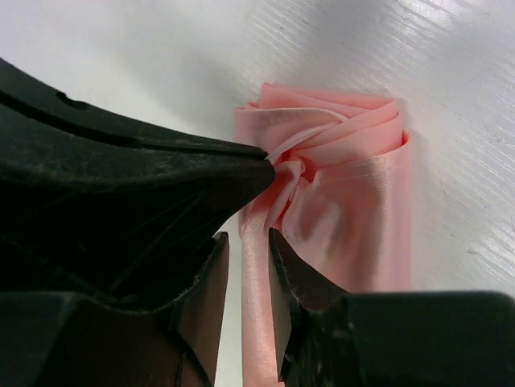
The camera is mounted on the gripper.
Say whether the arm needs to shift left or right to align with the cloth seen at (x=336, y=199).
Right.
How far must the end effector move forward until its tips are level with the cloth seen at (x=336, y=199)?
11 mm.
